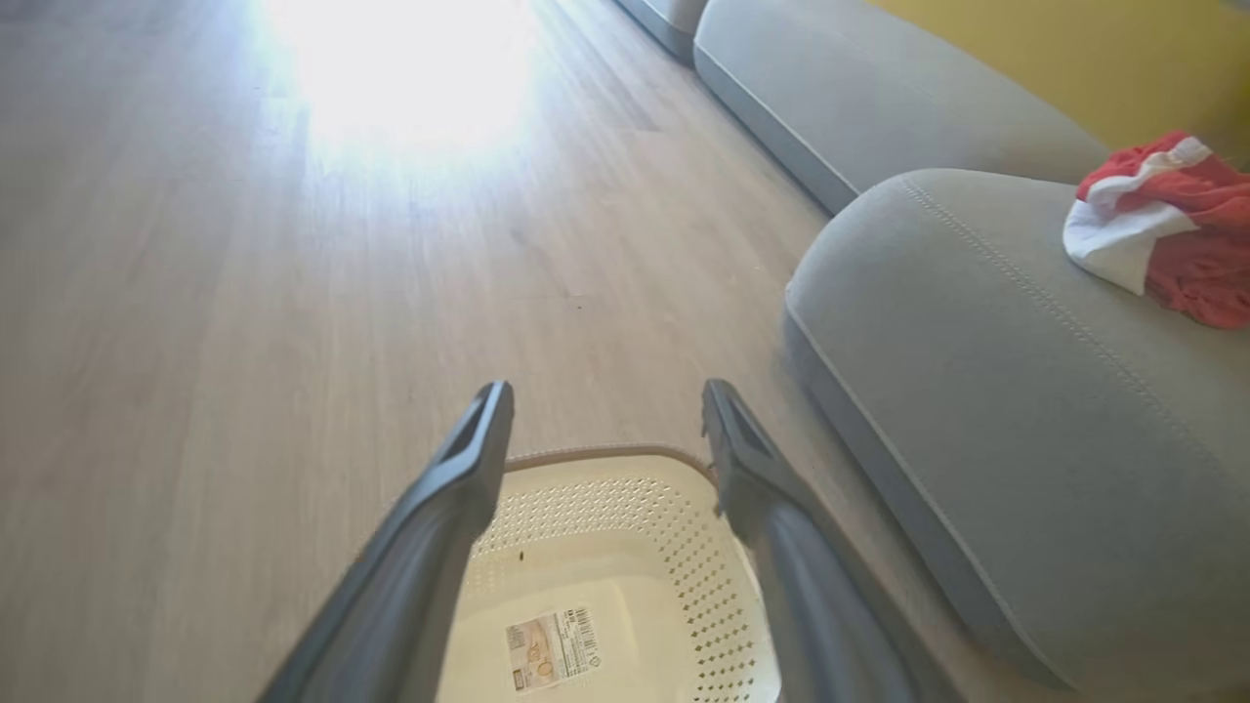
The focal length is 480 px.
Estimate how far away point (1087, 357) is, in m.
0.406
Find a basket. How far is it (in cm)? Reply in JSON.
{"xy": [605, 517], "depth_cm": 49.3}
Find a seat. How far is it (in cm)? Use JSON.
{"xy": [976, 391], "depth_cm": 47.8}
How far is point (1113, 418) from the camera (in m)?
0.386
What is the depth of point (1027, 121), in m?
0.885
